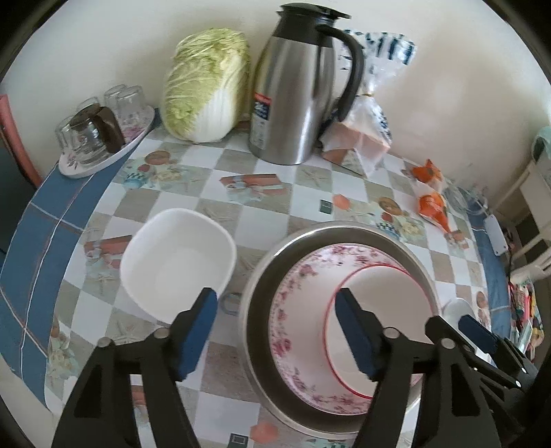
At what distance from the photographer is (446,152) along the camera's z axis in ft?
1.296

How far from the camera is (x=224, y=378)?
18.5 centimetres

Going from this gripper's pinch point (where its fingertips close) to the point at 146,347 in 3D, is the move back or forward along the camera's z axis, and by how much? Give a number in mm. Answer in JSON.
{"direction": "back", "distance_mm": 68}

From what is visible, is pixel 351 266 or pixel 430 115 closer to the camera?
pixel 351 266

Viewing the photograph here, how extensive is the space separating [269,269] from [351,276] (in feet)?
0.255

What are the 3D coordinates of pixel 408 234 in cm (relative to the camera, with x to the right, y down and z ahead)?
(23.7, -0.5, 32.0)

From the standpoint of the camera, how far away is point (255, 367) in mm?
151

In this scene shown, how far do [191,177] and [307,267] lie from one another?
0.756 feet

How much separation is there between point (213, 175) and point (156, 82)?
0.339 meters

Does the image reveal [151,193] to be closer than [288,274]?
No

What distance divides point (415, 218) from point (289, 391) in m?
0.366

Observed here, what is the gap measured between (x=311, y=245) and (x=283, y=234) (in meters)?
0.071

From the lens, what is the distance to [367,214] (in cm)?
32.5

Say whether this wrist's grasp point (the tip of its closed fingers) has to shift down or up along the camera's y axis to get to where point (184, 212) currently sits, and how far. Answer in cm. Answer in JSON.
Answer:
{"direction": "up", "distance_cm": 6.0}

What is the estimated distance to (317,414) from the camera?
0.132m

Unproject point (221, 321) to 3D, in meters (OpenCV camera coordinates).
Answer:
(-0.059, 0.094, 0.218)

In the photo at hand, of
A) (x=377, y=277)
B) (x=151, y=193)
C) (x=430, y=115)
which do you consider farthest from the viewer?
(x=430, y=115)

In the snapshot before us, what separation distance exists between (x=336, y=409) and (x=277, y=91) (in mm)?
381

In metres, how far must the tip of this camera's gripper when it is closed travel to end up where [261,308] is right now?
0.058

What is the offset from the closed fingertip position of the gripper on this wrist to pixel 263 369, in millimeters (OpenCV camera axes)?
(-9, 75, 20)

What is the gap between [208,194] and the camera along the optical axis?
0.982ft

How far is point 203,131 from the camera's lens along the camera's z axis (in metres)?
0.309

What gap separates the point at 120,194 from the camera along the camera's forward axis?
0.274 meters

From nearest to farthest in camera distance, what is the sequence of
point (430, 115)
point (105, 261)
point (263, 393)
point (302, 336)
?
point (263, 393), point (302, 336), point (105, 261), point (430, 115)

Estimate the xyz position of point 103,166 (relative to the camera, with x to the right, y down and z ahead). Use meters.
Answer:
(-0.334, -0.138, 0.295)

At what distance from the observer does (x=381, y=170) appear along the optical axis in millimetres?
396

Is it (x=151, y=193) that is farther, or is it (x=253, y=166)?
(x=253, y=166)
